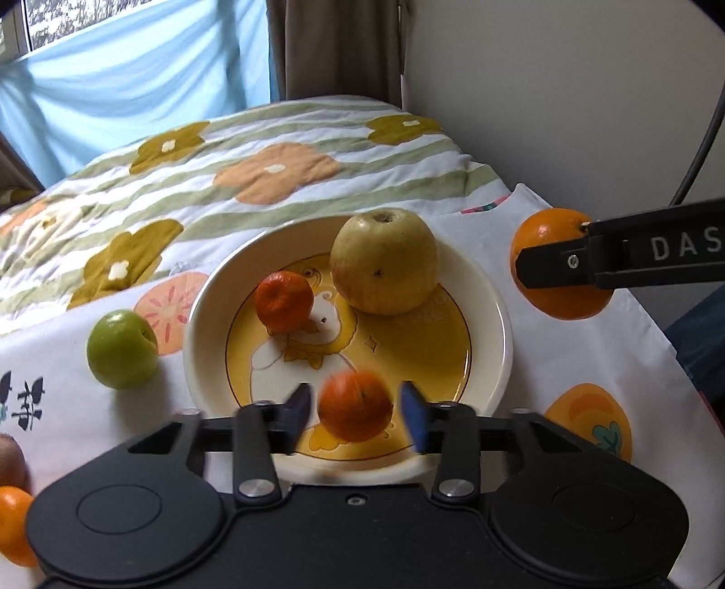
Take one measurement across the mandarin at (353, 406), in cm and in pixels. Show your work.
Physical size ≈ 3.2 cm
Edge pixels: (319, 416), (391, 395)
Size in the image = sqrt((391 - 319)^2 + (416 - 395)^2) = 75 px
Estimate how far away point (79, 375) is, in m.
0.205
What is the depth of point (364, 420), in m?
0.133
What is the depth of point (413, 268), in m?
0.199
